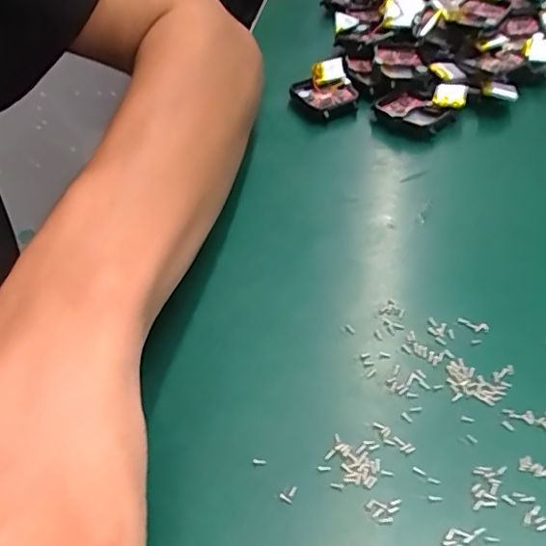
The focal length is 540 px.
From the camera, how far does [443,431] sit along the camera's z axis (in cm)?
20.3

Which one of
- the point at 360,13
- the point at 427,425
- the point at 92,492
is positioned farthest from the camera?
the point at 360,13

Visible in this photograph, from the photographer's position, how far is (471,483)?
0.188m

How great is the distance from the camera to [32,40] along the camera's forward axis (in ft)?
0.885

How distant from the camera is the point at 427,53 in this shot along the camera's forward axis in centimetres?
37.0

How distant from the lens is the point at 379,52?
362mm

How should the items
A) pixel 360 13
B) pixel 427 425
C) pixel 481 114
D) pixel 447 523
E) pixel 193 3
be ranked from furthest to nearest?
pixel 360 13
pixel 481 114
pixel 193 3
pixel 427 425
pixel 447 523

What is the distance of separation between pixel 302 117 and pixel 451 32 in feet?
0.394

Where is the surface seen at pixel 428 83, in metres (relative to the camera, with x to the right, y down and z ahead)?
(0.101, -0.123, 0.350)

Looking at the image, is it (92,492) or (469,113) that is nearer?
(92,492)

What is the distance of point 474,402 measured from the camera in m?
0.210

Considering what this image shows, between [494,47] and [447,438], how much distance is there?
273mm

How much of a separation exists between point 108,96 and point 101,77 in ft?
0.220

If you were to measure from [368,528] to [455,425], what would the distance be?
0.052 m

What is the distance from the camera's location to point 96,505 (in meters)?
0.122

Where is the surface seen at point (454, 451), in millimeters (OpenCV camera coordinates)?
(66, 65, 197)

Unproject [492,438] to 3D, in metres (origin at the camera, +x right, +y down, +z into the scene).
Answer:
(0.081, 0.061, 0.200)

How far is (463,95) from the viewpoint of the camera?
0.339 m

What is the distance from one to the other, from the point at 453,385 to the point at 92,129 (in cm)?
173.2

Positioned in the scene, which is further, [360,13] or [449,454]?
[360,13]

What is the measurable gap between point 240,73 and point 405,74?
0.127m

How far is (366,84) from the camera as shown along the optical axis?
36.6 cm

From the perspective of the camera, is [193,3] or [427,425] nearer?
[427,425]
